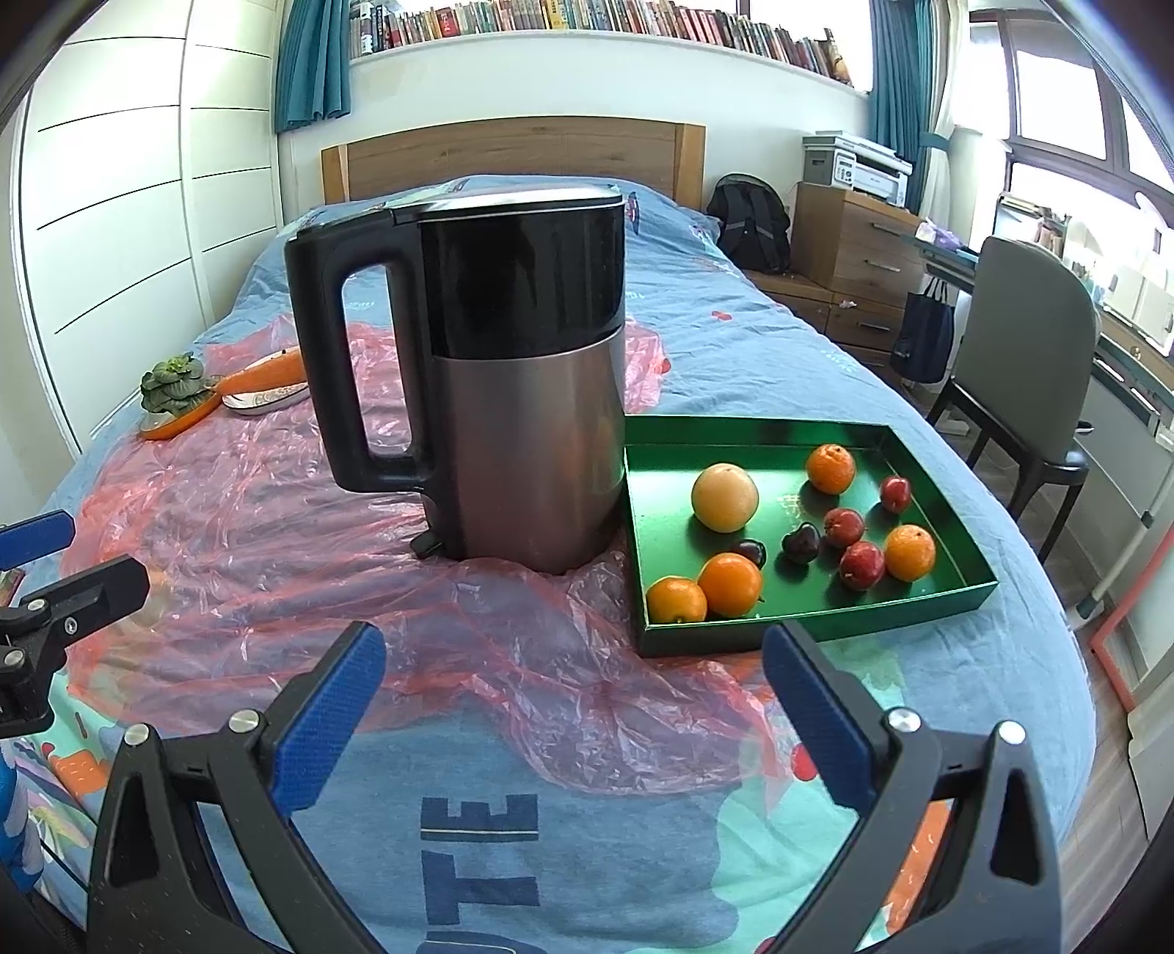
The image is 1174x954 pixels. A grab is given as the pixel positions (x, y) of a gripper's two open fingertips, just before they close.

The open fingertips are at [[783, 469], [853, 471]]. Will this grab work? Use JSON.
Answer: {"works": true}

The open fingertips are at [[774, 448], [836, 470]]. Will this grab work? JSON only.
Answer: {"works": false, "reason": "finger_hits_object"}

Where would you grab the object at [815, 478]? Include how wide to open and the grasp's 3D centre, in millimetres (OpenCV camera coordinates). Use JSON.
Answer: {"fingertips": [[795, 467], [858, 491]], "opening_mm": 65, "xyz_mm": [226, -12, 356]}

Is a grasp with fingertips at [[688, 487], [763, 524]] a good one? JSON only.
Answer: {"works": true}

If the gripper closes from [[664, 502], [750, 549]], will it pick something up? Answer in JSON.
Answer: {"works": false, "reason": "slips"}

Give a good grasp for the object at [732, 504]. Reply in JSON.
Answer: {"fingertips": [[682, 487], [764, 532]]}

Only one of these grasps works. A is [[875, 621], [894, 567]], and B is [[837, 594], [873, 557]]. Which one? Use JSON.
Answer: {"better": "B", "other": "slips"}

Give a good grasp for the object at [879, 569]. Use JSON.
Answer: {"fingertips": [[831, 556], [884, 591]]}

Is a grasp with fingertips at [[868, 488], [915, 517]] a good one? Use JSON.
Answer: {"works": true}

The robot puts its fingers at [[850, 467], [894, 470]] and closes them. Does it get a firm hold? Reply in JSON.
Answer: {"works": false, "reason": "misses"}

